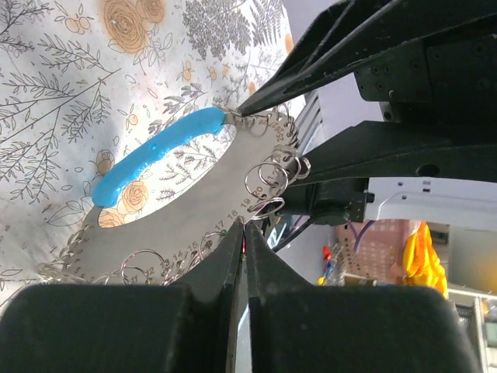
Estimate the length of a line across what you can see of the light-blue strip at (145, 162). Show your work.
True size ≈ 11.5 cm
Edges: (92, 199), (222, 109)
Apparent size = √((222 − 92)² + (199 − 109)²) = 158 px
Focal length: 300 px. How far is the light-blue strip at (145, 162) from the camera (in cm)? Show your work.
Depth = focal length × true size / apparent size = 300 × 11.5 / 158 = 21.8 cm
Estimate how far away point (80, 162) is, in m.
0.219
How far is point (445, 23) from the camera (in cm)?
11.0
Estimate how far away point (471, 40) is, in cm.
12.1
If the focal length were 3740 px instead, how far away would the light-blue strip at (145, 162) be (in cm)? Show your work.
Depth = focal length × true size / apparent size = 3740 × 11.5 / 158 = 272.2 cm
